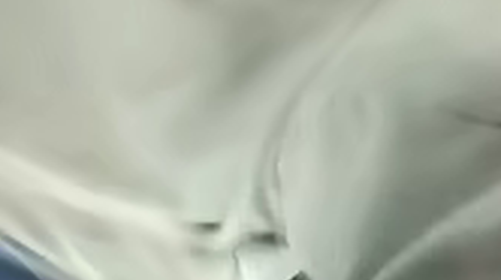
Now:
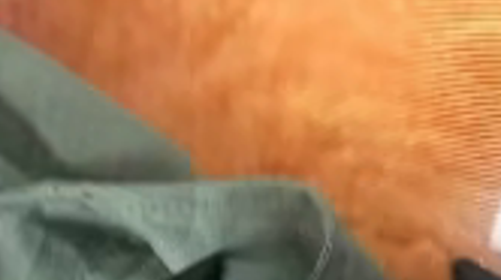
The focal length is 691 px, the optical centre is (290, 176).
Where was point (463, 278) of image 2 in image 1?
on the gripper
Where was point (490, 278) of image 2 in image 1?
on the gripper
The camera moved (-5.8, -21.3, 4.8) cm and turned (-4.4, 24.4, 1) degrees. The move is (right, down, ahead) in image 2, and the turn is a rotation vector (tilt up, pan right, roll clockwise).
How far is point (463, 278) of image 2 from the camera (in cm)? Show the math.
In image 1: it moves with the camera, so can't triangulate
Depth ≈ 16.2 cm
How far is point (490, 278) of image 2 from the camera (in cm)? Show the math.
In image 1: it moves with the camera, so can't triangulate
Depth ≈ 15.2 cm
